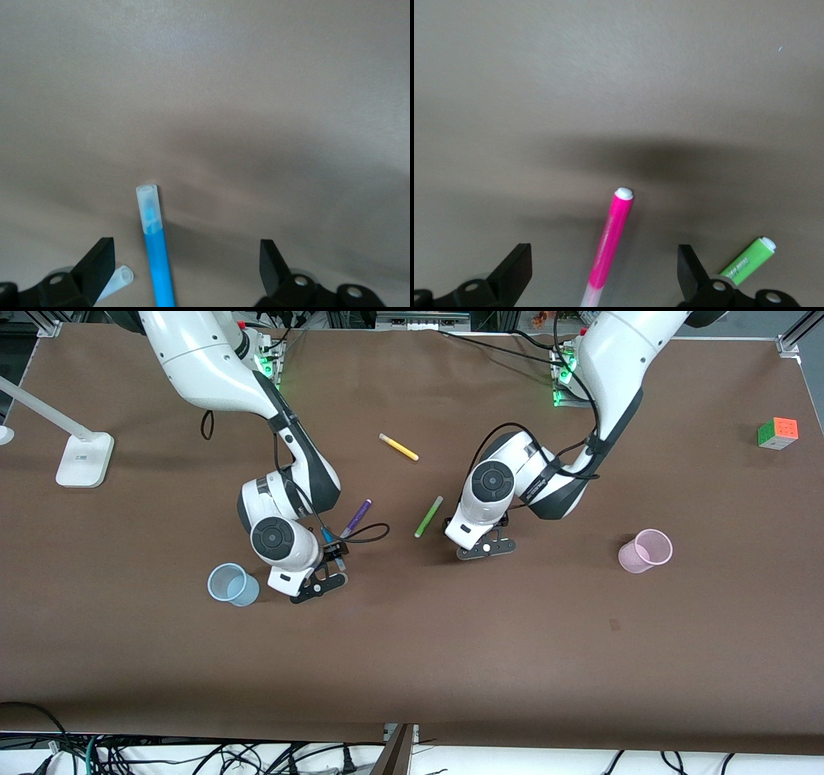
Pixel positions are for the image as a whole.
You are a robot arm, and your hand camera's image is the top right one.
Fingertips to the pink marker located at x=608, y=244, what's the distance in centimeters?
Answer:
5.0 cm.
